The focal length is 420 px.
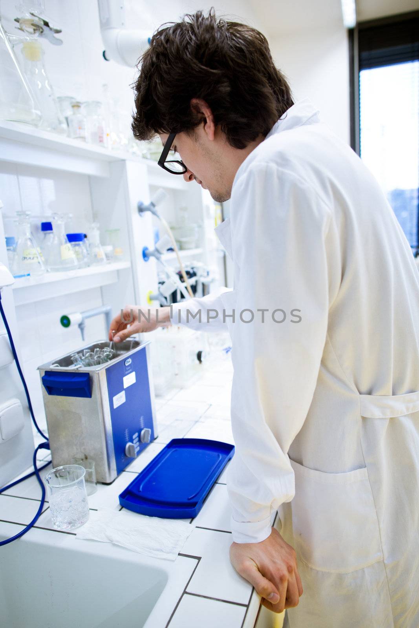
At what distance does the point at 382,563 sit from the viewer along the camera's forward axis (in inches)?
29.8

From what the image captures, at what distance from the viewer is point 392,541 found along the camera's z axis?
768 mm

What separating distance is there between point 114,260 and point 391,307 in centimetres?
120

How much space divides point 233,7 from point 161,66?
233 centimetres

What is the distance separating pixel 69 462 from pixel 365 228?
90cm

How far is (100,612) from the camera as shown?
88cm

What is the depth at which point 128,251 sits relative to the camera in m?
1.73

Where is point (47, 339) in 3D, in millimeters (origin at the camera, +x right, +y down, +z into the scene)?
(-563, 90, 1468)

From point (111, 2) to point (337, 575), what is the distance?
5.86 feet

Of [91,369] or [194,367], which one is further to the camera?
[194,367]

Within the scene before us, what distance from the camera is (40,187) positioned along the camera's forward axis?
142cm

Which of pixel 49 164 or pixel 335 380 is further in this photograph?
pixel 49 164

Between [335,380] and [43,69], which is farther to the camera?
[43,69]

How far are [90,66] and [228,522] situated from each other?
1.67 m

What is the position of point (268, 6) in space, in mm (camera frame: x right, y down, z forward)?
(416, -2154, 2955)

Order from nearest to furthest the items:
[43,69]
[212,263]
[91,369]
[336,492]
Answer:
1. [336,492]
2. [91,369]
3. [43,69]
4. [212,263]

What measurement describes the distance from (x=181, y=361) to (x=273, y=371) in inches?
44.0

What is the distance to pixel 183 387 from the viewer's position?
1739 millimetres

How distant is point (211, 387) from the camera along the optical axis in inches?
67.7

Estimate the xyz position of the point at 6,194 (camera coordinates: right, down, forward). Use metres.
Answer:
(-0.62, -0.37, 1.29)

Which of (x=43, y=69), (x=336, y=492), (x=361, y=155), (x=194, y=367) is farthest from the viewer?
(x=361, y=155)

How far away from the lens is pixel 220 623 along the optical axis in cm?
65

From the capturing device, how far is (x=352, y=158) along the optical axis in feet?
2.39
